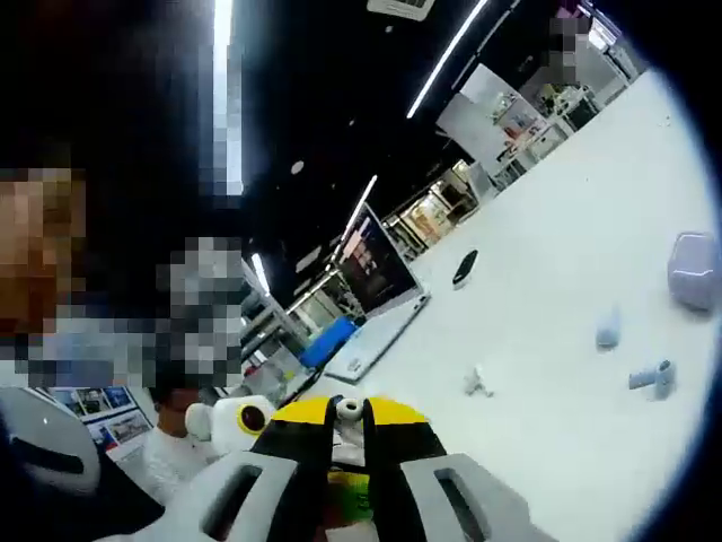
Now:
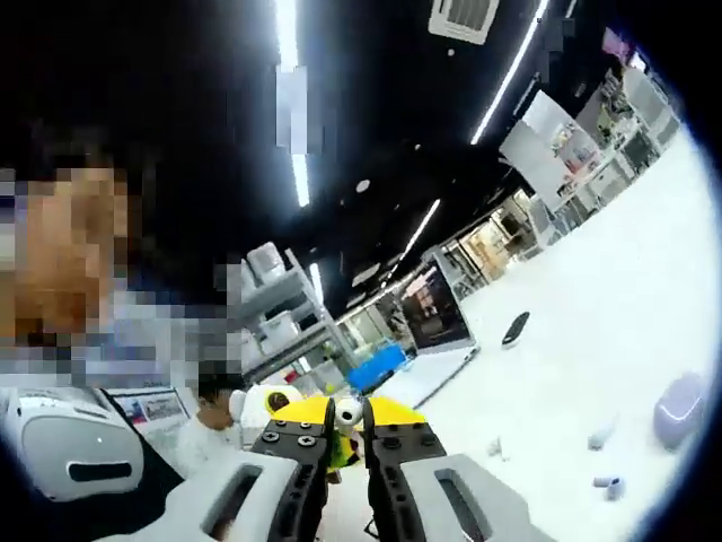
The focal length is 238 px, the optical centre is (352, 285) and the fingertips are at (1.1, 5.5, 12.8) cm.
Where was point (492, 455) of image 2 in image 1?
[470, 394]
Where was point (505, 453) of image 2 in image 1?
[488, 387]
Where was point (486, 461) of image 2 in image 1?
[465, 401]
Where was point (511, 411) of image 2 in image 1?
[481, 341]
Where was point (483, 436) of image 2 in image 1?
[454, 373]
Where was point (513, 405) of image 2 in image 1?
[482, 335]
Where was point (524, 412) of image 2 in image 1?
[496, 338]
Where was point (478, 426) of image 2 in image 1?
[445, 366]
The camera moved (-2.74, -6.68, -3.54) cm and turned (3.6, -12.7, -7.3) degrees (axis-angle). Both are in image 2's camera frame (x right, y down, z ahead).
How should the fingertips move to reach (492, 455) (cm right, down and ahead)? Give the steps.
Match in image 1: (470, 394)
Lens distortion: too large to triangulate
Depth by eye ≈ 17.1 cm
Right of the camera ≈ 14.9 cm
Down from the camera ≈ 18.0 cm
Offset = (right, down, depth) - fingertips = (14.9, 18.0, 17.1) - (1.1, 5.5, 12.8) = (13.8, 12.5, 4.3) cm
Between the fingers? no
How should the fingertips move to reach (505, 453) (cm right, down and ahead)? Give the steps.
Match in image 1: (488, 387)
Lens distortion: too large to triangulate
Depth by eye ≈ 15.8 cm
Right of the camera ≈ 15.6 cm
Down from the camera ≈ 17.0 cm
Offset = (right, down, depth) - fingertips = (15.6, 17.0, 15.8) - (1.1, 5.5, 12.8) = (14.5, 11.5, 3.0) cm
Between the fingers? no
